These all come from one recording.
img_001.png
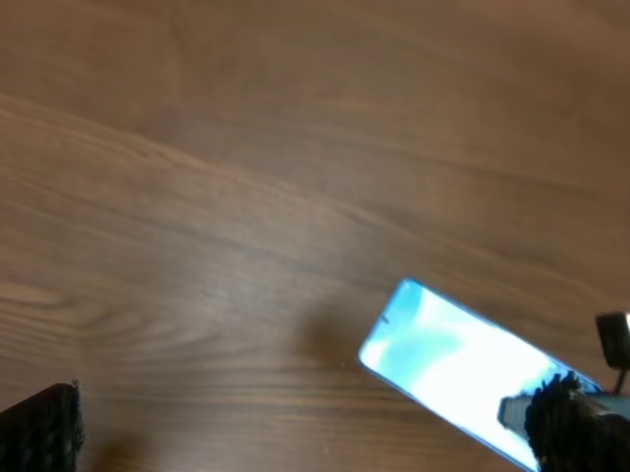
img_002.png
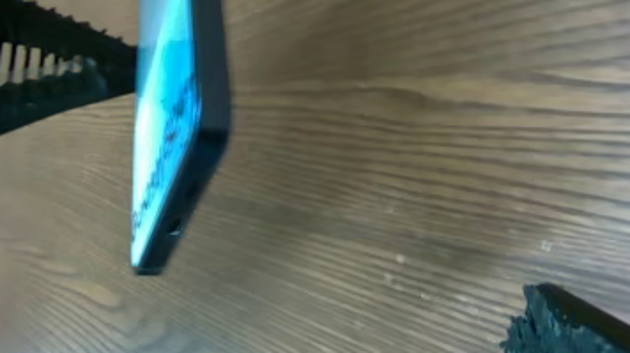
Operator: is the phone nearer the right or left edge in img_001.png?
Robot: Right
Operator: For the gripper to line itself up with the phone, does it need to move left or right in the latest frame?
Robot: Left
